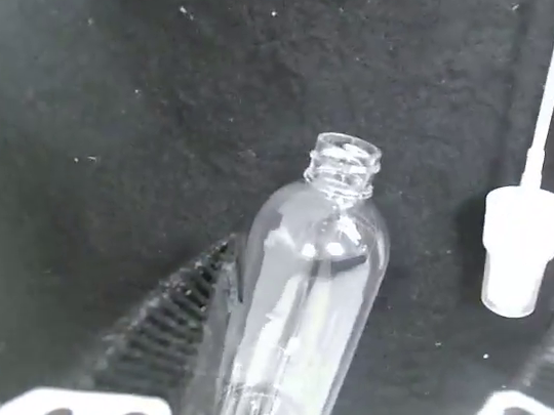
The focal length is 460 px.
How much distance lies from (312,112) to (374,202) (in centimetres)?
3.7

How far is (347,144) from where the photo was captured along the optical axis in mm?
143

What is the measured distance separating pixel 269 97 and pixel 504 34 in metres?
0.072

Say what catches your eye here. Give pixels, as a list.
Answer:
- clear bottle [312,291]

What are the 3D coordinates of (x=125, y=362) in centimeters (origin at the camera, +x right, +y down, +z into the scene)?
(-2.9, 2.9, 9.0)

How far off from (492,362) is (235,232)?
0.114m

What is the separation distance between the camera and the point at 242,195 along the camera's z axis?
0.154 metres

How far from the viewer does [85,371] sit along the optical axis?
0.086 metres

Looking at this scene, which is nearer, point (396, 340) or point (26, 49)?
point (26, 49)

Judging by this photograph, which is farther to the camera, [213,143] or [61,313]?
[61,313]

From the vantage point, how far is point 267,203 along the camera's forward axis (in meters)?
0.153

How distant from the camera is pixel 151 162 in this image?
5.87 inches

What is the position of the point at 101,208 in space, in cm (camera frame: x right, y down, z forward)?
(-5.8, 0.0, 15.5)

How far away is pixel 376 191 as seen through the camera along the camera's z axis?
0.504 feet

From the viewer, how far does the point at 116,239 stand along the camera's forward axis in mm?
160

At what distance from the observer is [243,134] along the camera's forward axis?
0.478 feet

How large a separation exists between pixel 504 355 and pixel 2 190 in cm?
19.0
